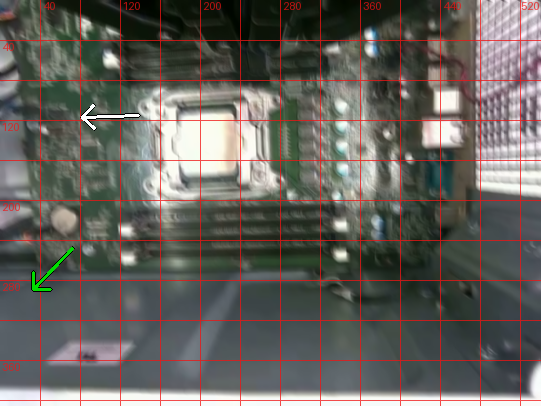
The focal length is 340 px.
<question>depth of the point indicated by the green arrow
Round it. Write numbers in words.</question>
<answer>Twenty-two centimetres.</answer>
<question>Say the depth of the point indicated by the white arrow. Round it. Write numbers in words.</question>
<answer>Twenty-five centimetres.</answer>
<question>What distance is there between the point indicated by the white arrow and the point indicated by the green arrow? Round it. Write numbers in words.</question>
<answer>Thirteen centimetres.</answer>
